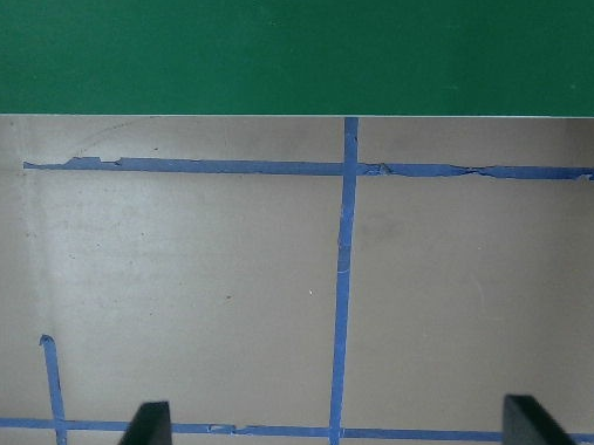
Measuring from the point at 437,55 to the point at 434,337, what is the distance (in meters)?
0.240

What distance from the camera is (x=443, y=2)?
1.021ft

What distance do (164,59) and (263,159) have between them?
0.116 metres

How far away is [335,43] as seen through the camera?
0.317 meters

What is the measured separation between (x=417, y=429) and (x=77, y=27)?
1.357ft

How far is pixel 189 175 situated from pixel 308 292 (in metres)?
0.134

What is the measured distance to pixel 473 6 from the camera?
311 mm

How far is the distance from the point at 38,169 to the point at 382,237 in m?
0.271

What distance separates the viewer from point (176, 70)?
0.321 meters

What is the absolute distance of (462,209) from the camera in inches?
16.60

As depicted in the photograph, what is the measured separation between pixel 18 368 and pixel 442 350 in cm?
36.3

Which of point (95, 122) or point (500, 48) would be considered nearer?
point (500, 48)

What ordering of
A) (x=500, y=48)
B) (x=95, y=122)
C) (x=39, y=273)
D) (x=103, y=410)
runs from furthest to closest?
(x=103, y=410)
(x=39, y=273)
(x=95, y=122)
(x=500, y=48)

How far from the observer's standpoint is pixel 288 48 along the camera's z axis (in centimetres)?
31.8

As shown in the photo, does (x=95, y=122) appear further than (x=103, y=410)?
No

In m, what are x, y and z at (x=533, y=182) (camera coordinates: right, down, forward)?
(0.180, -0.031, 0.415)

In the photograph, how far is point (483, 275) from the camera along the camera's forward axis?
1.439ft

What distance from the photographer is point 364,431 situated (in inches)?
19.11

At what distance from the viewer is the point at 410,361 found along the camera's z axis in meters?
0.463

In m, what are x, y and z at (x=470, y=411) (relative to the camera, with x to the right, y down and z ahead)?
(0.151, 0.165, 0.478)

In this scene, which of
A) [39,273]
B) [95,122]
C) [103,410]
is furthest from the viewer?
[103,410]

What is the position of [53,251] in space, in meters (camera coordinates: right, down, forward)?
(-0.195, 0.023, 0.436)
